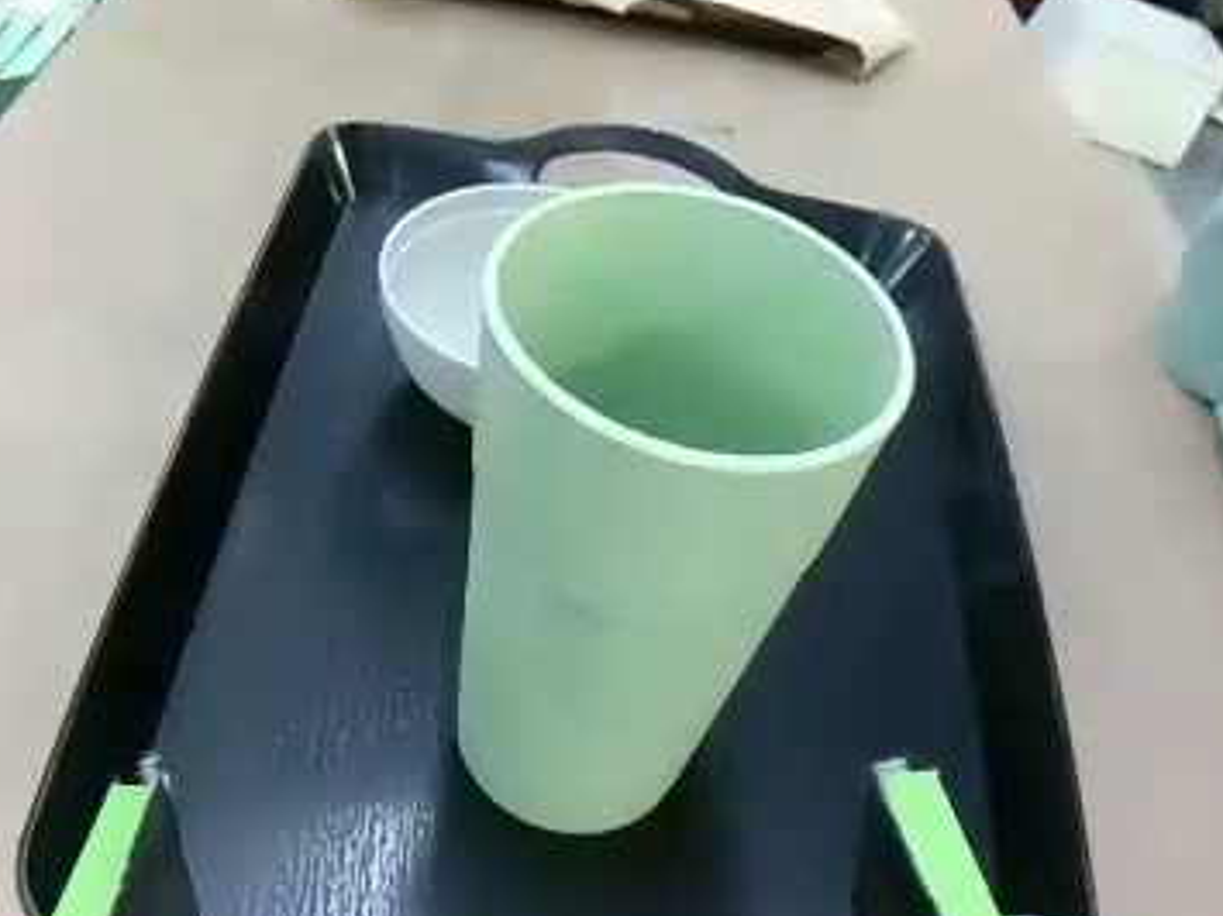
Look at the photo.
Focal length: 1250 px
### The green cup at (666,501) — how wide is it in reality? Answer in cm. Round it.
7

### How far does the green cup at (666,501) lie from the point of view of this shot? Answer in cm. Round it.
22

